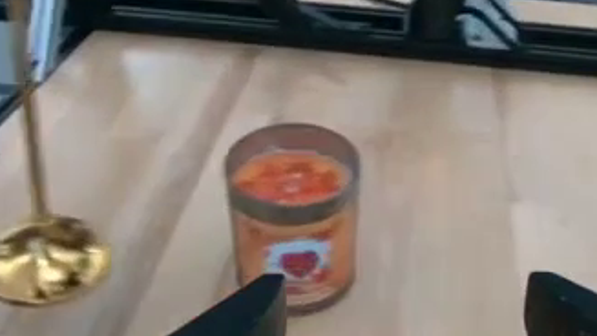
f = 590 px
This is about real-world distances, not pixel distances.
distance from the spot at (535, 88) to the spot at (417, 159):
17.4 cm
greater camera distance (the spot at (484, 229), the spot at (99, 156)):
The spot at (99, 156)
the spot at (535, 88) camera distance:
55.8 cm
